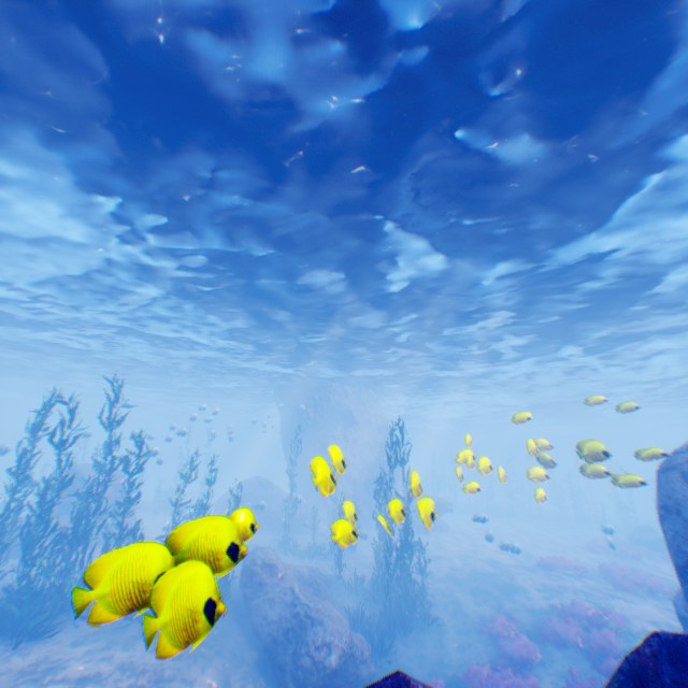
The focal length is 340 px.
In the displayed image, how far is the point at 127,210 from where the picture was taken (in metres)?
11.0

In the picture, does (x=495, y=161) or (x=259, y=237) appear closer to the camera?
(x=495, y=161)

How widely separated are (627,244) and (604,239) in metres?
0.94

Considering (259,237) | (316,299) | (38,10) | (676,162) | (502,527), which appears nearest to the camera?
(38,10)

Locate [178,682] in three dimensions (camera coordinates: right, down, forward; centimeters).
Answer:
(-431, 882, 898)

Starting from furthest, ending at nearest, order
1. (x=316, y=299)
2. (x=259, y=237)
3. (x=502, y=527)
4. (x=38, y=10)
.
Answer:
(x=502, y=527)
(x=316, y=299)
(x=259, y=237)
(x=38, y=10)

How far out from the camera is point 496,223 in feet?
35.2

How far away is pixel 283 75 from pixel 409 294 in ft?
33.0

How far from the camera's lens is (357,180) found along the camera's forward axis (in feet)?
30.7

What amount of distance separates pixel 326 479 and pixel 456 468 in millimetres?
6494

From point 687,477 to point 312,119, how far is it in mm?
12466

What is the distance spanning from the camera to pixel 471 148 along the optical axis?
8281 mm

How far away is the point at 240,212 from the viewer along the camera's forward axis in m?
10.8

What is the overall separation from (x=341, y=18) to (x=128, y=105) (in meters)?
5.05

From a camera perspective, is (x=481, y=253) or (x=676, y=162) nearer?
(x=676, y=162)

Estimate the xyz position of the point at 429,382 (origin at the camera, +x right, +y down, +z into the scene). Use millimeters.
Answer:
(7888, 3522, 31750)

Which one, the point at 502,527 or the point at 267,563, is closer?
the point at 267,563

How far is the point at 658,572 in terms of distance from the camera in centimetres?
2067

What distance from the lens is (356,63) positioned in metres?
6.63

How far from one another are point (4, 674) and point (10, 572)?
9.74 metres

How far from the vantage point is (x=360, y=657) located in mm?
10859

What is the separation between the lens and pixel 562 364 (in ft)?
81.1

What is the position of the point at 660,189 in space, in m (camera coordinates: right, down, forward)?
(8.46, -4.12, 9.20)
